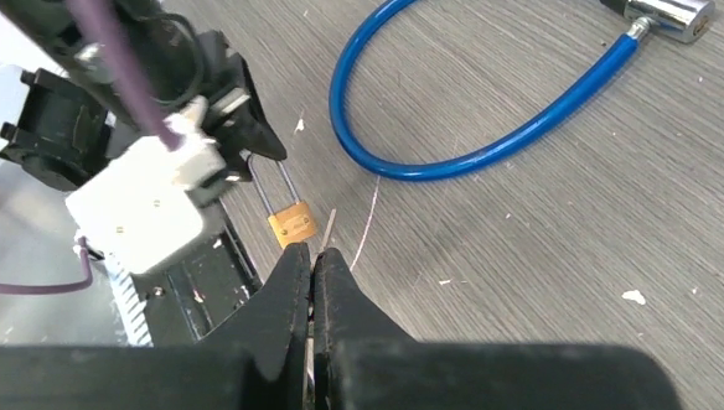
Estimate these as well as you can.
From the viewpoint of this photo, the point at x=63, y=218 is 0.582 meters away.
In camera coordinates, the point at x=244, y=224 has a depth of 0.450 meters.
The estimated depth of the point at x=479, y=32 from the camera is 0.399 meters.
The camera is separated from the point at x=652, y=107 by 0.324 meters.
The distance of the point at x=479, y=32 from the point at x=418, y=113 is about 0.074 meters.
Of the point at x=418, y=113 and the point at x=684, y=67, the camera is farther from the point at x=418, y=113.
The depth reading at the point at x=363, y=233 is 0.391 meters.
